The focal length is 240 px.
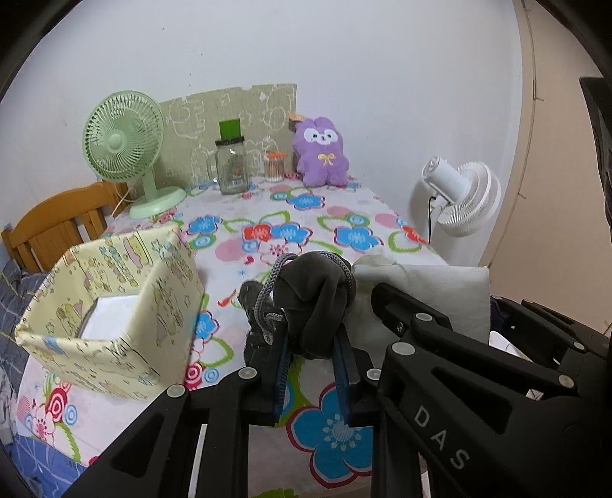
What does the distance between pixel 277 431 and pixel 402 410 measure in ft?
0.493

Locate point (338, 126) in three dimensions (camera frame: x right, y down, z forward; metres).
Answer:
(0.092, -0.431, 0.627)

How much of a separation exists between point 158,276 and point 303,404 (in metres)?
0.163

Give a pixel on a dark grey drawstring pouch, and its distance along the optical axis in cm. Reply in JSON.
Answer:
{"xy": [318, 294], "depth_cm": 10.7}

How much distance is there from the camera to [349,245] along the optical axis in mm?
366

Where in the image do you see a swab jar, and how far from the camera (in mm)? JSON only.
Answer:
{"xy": [275, 166], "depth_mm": 589}

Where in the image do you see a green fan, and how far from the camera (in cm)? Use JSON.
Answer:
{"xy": [126, 145], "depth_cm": 33.0}

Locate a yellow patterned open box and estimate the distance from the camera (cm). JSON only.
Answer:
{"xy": [114, 306], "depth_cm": 24.0}

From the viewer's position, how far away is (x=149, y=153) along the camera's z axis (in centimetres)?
38.1

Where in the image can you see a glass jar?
(231, 164)

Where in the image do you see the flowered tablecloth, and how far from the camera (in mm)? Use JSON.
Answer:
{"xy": [306, 230], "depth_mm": 402}

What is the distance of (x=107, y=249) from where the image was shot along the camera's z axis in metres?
0.213

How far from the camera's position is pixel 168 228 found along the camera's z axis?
0.221 metres

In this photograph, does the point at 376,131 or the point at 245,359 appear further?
the point at 376,131

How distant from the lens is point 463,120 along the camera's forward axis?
0.649 meters

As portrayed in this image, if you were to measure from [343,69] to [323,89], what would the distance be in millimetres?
96

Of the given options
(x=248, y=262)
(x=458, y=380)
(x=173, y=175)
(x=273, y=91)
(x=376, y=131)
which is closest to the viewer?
(x=458, y=380)

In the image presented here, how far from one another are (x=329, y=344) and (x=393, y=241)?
12.18 inches

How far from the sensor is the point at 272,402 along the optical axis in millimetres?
68

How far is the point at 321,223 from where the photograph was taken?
1.384 feet

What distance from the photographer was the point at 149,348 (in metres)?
0.133

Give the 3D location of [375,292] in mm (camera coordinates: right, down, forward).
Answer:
(36, 13, 122)

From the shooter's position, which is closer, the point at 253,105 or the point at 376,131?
the point at 253,105
